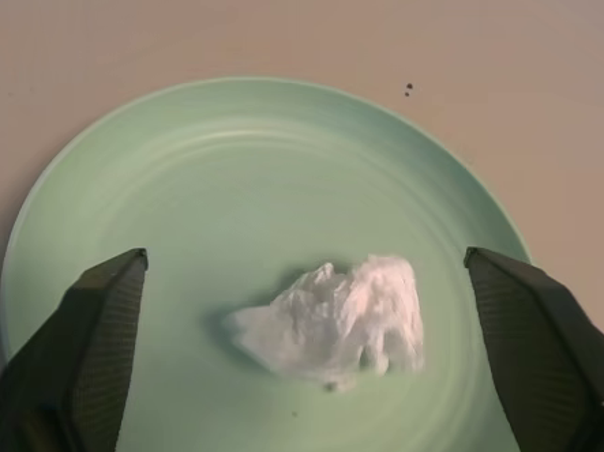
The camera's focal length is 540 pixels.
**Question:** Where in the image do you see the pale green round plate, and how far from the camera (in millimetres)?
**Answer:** (108, 237), 199 mm

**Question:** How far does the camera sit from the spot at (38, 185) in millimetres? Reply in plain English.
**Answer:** I'd estimate 183 mm.

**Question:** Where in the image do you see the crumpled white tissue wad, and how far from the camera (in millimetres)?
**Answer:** (337, 317), 193 mm

